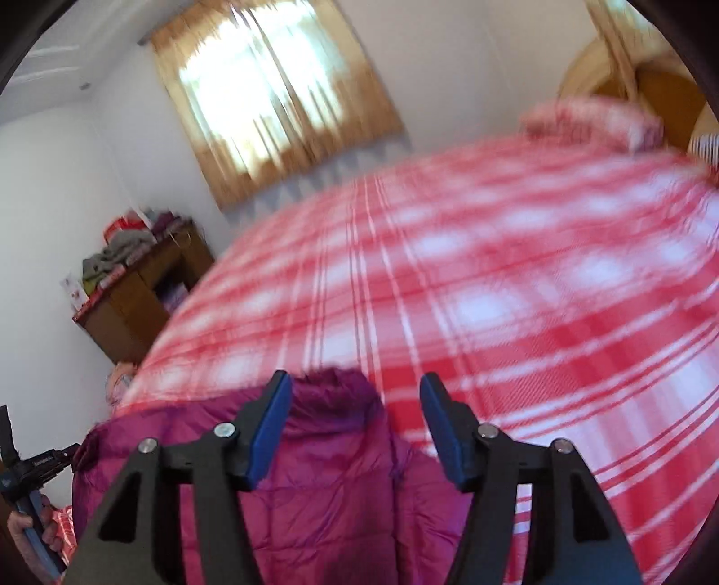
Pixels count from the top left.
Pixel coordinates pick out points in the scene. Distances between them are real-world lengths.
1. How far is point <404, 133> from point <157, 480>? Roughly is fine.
205 centimetres
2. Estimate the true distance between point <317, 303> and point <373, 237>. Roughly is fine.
19 centimetres
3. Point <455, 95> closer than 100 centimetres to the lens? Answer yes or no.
no
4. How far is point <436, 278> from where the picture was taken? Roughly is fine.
34 centimetres
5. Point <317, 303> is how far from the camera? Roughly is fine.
41 centimetres
